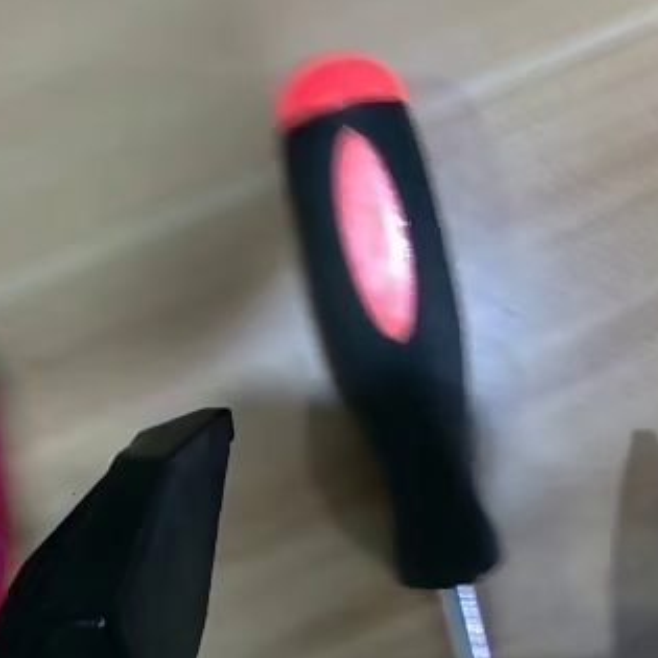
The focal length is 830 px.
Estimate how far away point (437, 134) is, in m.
0.148
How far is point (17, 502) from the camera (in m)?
0.143
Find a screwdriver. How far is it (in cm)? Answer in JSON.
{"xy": [385, 322], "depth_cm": 13.0}
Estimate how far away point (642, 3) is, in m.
0.149
